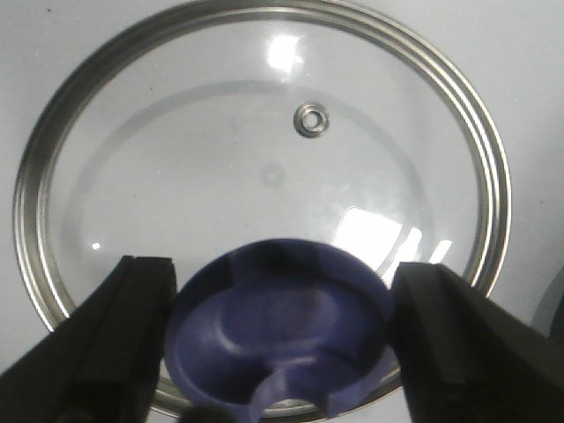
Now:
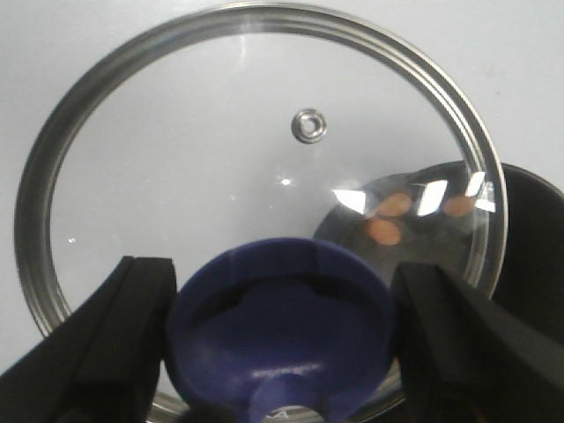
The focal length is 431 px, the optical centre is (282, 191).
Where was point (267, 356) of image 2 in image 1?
moved
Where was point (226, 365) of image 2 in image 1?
moved
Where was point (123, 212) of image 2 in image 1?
[380, 101]
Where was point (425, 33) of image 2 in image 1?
out of view
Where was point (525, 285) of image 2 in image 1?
out of view
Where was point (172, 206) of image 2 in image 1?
[450, 116]
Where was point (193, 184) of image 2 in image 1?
[495, 93]
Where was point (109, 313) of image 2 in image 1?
on the gripper
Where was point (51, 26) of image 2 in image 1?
out of view
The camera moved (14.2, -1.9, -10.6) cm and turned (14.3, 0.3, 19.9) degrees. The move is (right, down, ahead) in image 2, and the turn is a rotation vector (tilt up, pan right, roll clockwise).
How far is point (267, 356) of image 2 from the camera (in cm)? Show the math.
In image 1: it moved, so can't triangulate
Depth by eye: about 9.9 cm
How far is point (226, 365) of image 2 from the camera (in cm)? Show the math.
In image 1: it moved, so can't triangulate
Depth by eye: about 9.9 cm
